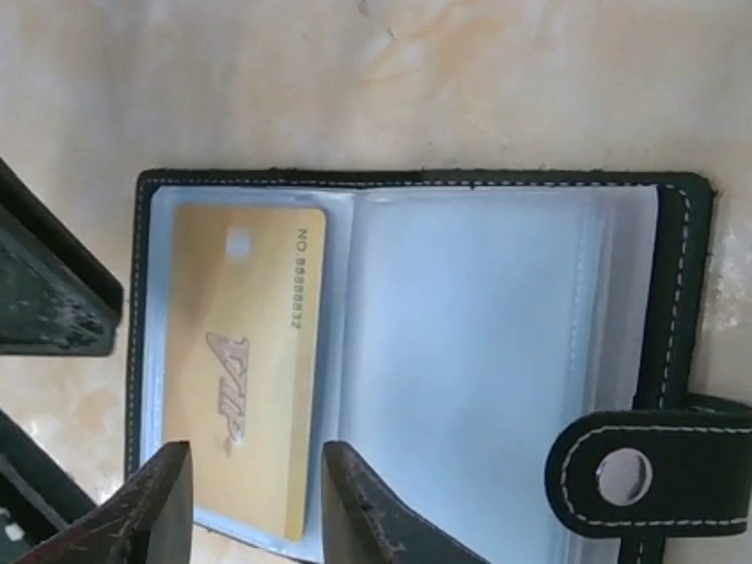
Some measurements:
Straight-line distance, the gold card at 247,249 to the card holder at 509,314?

They're about 7.3 cm apart.

